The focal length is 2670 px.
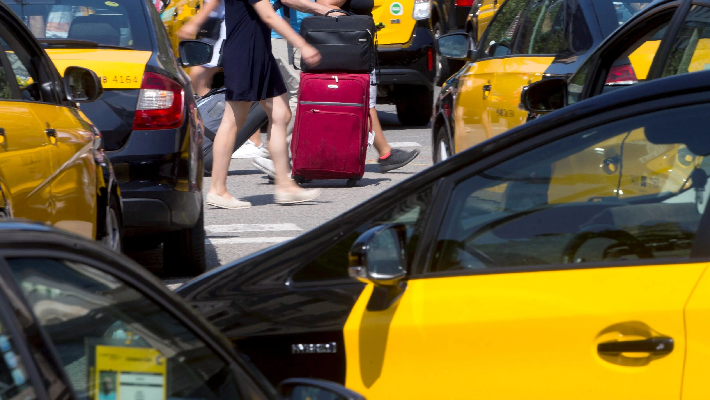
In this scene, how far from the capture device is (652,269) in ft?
19.9

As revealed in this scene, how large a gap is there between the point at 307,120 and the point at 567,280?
44.2ft

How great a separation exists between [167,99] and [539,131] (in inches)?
300

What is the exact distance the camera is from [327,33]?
63.5 ft

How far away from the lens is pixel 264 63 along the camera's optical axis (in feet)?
57.8

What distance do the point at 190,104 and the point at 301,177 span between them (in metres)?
5.86

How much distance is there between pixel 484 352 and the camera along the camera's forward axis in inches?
245

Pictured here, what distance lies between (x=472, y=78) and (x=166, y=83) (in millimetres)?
2006

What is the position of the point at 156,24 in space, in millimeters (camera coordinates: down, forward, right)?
(-1003, 15281, -1140)

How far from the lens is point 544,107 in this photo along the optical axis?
11.8 metres

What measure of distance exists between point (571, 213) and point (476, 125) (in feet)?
26.8

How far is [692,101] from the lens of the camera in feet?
20.5

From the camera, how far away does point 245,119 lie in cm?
1782

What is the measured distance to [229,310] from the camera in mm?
7231

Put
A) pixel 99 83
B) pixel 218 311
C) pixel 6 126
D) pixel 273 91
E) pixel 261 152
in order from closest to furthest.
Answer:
pixel 218 311 < pixel 6 126 < pixel 99 83 < pixel 273 91 < pixel 261 152

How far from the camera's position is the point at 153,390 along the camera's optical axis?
430 cm

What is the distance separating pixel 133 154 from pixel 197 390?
9.36m

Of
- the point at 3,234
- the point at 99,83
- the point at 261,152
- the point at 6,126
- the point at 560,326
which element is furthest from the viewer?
the point at 261,152

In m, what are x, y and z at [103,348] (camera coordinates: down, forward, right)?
(0.23, 4.20, -0.40)

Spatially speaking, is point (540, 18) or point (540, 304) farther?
point (540, 18)

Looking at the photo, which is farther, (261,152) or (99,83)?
(261,152)

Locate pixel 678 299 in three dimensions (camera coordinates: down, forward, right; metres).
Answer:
(0.22, 5.87, 0.71)

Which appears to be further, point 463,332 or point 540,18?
point 540,18
